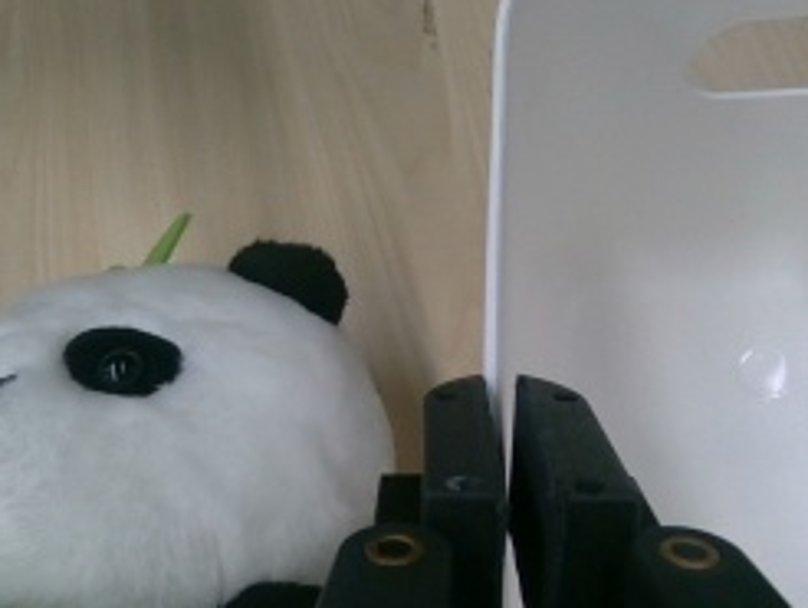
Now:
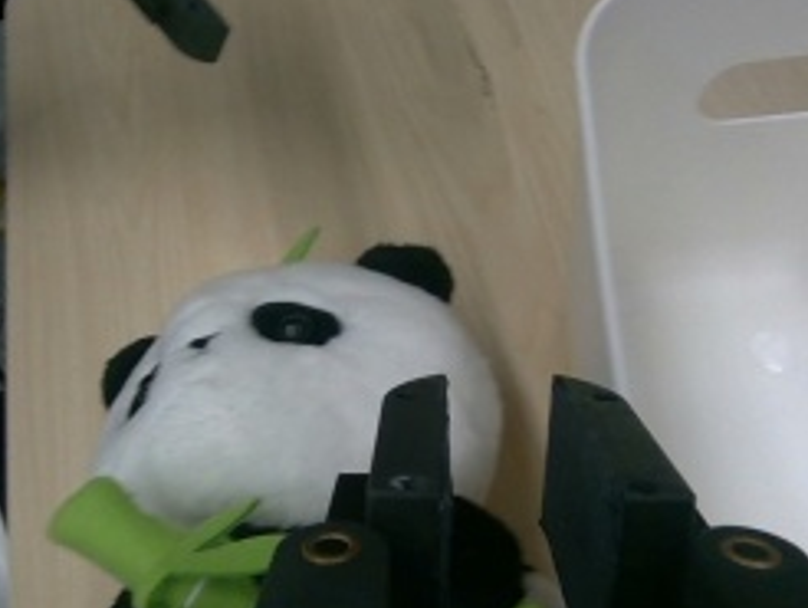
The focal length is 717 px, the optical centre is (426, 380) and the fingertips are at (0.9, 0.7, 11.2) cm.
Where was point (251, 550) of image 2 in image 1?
out of view
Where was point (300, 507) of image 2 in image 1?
out of view
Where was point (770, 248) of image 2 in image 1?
[766, 243]
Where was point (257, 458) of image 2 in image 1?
[40, 558]
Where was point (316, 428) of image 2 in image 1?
[125, 516]
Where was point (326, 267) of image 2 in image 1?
[181, 277]
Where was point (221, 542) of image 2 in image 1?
out of view
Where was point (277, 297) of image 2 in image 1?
[105, 322]
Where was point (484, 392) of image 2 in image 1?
[367, 444]
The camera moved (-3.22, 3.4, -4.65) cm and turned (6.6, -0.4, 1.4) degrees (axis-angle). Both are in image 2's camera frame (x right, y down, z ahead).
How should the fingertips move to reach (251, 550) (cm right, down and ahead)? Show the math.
Match in image 1: out of view, so can't triangulate
Depth by eye ≈ 16.3 cm
Right of the camera = (x - centre x) · depth / focal length = (251 - 426) · 16.3 / 717 = -4.0 cm
Down from the camera = (y - centre y) · depth / focal length = (550 - 380) · 16.3 / 717 = 3.9 cm
From the fingertips = (right, down, depth) - fingertips = (-4.0, 3.9, 16.3) - (0.9, 0.7, 11.2) = (-4.9, 3.2, 5.1) cm
Would closing now pinch that exact spot? no
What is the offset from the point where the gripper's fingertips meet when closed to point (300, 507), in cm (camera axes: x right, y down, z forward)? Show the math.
Match in image 1: out of view, so can't triangulate
Depth by eye ≈ 18.7 cm
Right of the camera = (x - centre x) · depth / focal length = (300 - 426) · 18.7 / 717 = -3.3 cm
Down from the camera = (y - centre y) · depth / focal length = (507 - 380) · 18.7 / 717 = 3.3 cm
From the fingertips = (right, down, depth) - fingertips = (-3.3, 3.3, 18.7) - (0.9, 0.7, 11.2) = (-4.2, 2.6, 7.5) cm
Would closing now pinch that exact spot? no
